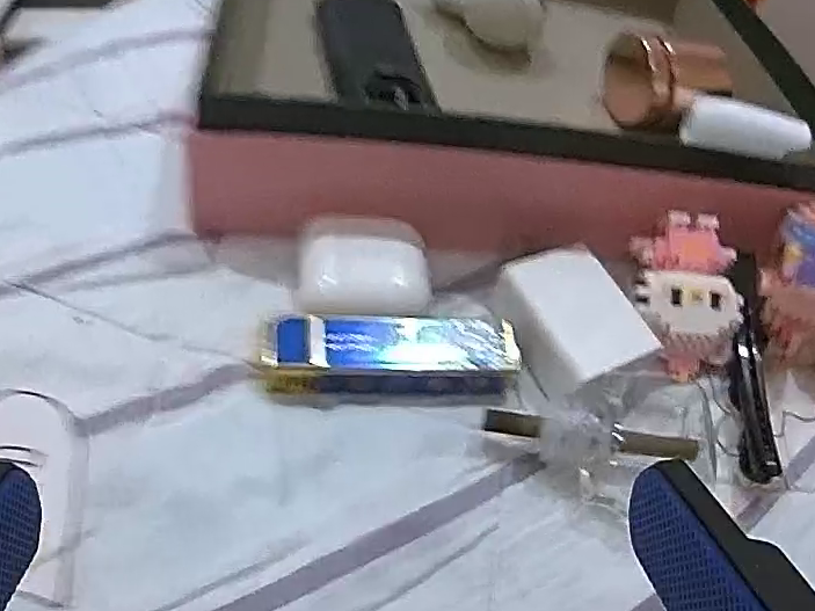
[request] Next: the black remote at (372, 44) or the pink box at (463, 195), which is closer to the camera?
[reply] the pink box
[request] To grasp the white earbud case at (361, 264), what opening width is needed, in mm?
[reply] 44 millimetres
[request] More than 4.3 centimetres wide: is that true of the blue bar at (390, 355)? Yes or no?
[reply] no
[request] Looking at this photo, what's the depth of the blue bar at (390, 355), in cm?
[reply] 21.5 centimetres
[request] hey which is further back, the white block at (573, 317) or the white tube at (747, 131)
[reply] the white tube
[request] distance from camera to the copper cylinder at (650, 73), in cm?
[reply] 29.5 centimetres
